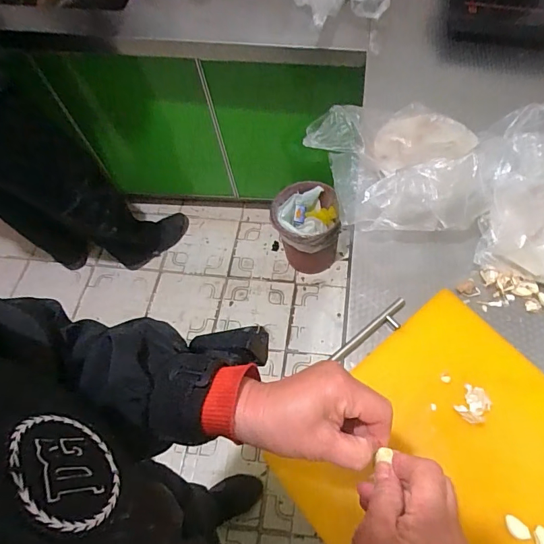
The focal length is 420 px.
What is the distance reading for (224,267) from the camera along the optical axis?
1517mm

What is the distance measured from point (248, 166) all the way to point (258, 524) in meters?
1.061

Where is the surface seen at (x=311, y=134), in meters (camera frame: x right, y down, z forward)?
(0.068, -0.227, 0.676)

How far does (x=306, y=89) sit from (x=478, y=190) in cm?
63.1

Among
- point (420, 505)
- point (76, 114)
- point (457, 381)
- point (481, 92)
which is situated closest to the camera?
point (420, 505)

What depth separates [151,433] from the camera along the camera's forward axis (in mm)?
334

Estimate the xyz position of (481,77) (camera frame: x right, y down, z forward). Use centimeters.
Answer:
(46.1, -42.6, 86.0)

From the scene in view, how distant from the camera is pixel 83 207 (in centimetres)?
118.4

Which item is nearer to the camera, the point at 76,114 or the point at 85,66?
the point at 85,66

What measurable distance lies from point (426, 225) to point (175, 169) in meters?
1.115

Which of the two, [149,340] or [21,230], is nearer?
[149,340]

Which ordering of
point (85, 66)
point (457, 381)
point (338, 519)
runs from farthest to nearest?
point (85, 66), point (457, 381), point (338, 519)

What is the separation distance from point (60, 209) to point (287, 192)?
0.644 metres

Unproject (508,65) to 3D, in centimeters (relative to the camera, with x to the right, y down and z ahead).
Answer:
(50.6, -44.1, 83.0)

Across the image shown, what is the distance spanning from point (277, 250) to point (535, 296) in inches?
40.17

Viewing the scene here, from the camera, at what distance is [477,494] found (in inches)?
18.25

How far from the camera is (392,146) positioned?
693 mm

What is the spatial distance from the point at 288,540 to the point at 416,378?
808 millimetres

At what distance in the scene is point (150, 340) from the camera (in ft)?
1.149

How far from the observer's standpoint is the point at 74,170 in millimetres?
1130

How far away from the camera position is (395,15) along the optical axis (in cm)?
100.3

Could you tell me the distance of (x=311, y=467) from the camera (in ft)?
1.620

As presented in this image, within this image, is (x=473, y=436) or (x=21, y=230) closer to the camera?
(x=473, y=436)
